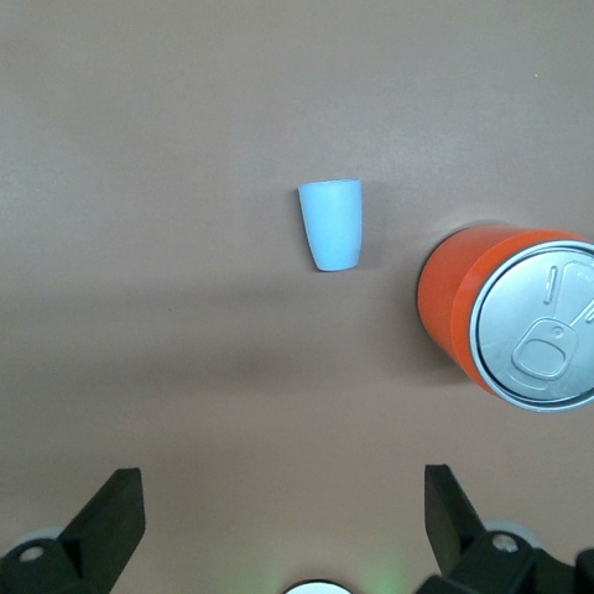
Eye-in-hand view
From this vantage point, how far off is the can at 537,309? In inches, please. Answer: Approximately 17.4 in.
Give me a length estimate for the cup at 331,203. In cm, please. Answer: It measures roughly 10.8 cm.
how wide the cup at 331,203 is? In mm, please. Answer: 70 mm or so.
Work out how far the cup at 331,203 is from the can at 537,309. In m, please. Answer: Best guess: 0.248 m.
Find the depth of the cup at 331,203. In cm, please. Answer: Approximately 55.1 cm.
